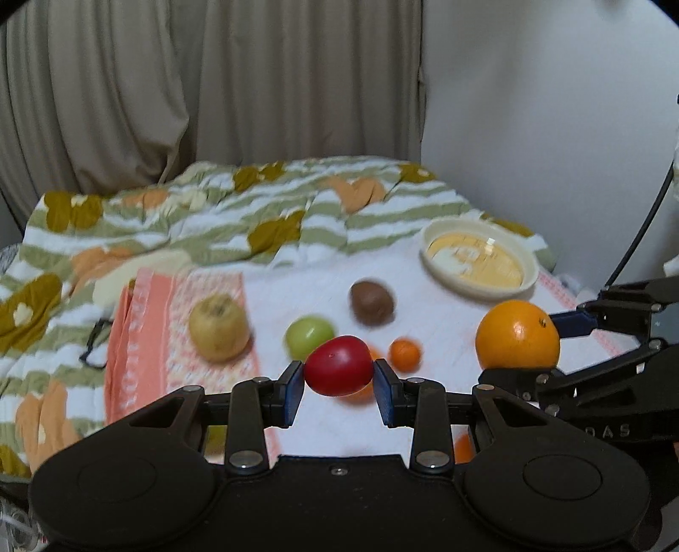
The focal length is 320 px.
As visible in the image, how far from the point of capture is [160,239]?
82.9 centimetres

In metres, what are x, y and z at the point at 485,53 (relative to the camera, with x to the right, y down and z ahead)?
(0.546, -0.908, 0.832)

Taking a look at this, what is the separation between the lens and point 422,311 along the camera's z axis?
400mm

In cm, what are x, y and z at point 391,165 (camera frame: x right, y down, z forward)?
(22.0, -55.3, 125.6)

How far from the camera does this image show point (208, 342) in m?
0.306

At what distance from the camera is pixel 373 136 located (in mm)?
1489

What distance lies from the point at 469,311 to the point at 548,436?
36.2cm

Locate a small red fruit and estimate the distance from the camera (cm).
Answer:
(338, 365), 14.1 cm

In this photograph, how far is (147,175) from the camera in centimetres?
113.9

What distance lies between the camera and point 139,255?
2.412ft

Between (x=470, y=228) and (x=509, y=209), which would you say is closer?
(x=470, y=228)

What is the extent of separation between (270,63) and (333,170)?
0.583 meters

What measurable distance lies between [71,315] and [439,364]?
2.682ft

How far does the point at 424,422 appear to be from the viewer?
0.263 ft

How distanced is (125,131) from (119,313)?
1.104 meters

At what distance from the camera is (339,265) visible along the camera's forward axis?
46.9 cm

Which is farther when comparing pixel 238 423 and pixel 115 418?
pixel 115 418

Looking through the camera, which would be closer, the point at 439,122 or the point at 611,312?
the point at 611,312
